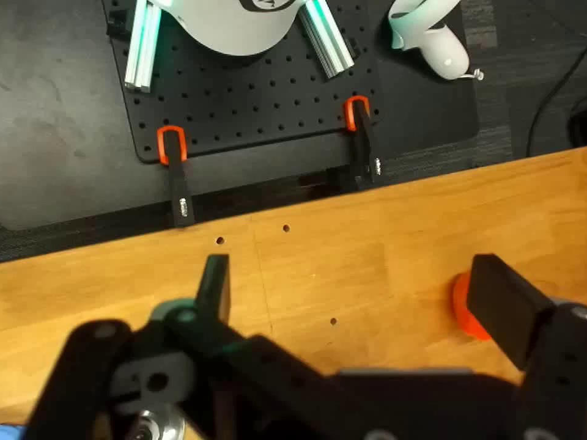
The picture puts the perforated black board located at (260, 101) at a depth of 0.524 metres.
Of the spot at pixel (534, 112) and the spot at pixel (359, 368), the one in front from the camera's view is the spot at pixel (359, 368).
Ranking the spot at pixel (551, 117) and the spot at pixel (296, 82) by depth, the farther comes out as the spot at pixel (551, 117).
From the lens, the spot at pixel (191, 162) is about 0.503 metres away.
From where the picture was taken, the spot at pixel (307, 248) is about 0.546 metres away.
